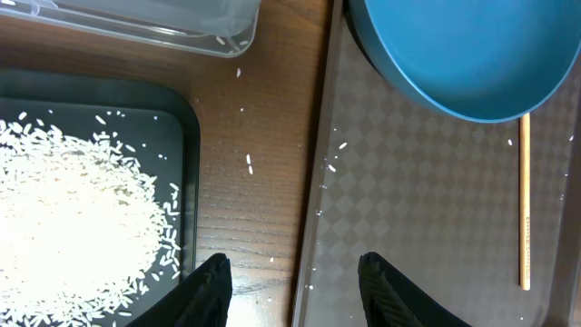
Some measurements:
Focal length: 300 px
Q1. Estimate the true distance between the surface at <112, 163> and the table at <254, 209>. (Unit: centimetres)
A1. around 9.4 centimeters

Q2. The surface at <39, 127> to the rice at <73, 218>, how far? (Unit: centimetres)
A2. around 5.5 centimeters

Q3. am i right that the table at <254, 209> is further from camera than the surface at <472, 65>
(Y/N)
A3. N

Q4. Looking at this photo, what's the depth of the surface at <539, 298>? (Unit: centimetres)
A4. around 29.9 centimeters

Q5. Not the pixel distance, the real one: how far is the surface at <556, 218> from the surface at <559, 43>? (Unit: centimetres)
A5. around 17.7 centimeters

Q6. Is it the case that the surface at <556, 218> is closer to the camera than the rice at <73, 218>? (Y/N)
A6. N

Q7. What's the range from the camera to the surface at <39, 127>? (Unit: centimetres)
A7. around 16.5 centimeters

